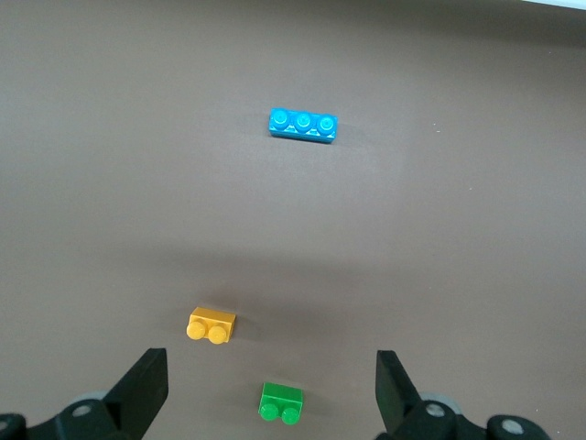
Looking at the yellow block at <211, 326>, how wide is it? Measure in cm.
6.4 centimetres
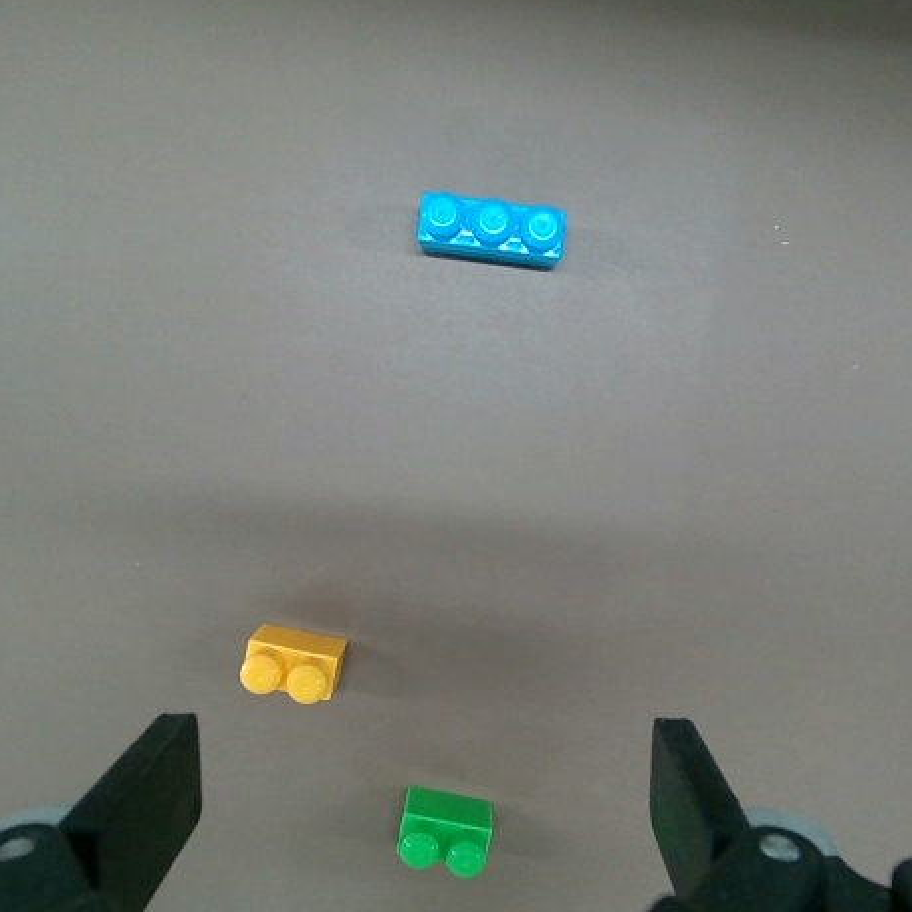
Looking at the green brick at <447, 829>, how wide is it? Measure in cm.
6.3 centimetres
